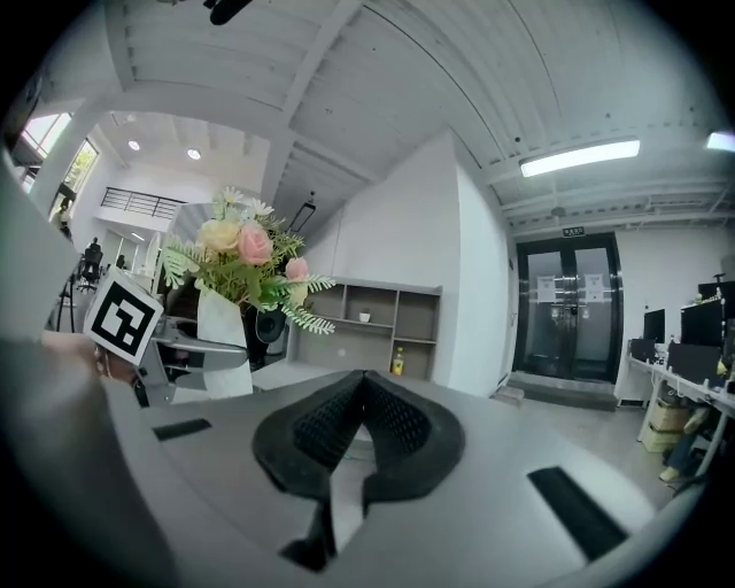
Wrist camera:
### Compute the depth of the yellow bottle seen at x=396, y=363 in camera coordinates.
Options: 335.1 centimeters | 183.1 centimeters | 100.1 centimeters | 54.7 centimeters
100.1 centimeters

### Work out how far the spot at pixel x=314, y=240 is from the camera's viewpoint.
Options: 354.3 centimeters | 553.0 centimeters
354.3 centimeters

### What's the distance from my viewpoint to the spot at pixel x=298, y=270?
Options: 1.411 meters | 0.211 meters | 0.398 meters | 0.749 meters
0.211 meters

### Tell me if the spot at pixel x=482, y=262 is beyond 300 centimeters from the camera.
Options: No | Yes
No

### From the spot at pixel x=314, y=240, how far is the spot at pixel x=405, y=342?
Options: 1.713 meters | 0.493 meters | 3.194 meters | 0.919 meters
3.194 meters

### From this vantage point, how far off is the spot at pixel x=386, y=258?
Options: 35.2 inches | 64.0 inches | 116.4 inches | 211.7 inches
64.0 inches

